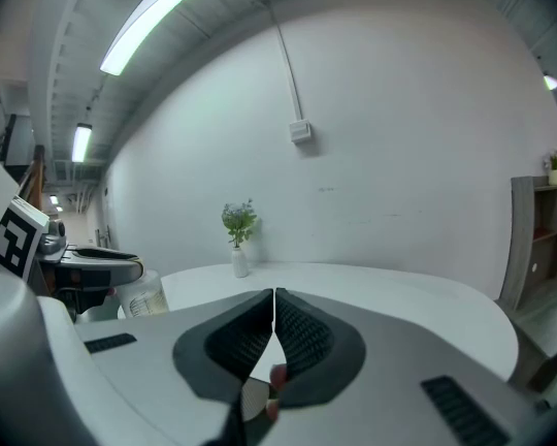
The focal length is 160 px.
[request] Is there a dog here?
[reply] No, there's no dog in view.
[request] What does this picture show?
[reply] A fisheye view past a gripper's dark, textured fingers shows a white table against a plain wall, with a leafy plant in a white vase, ceiling lights and a shelf to the right.
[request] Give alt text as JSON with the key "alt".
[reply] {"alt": "Wrist-camera view of a dark two-fingered gripper in front of a white table with a plant in a white vase"}
[request] Say the depth of the point at (400, 223). No need to be exact.
[reply] 489 mm
[request] what is distance of the point at (144, 298) to the camera
No need to be exact.
[reply] 147 mm
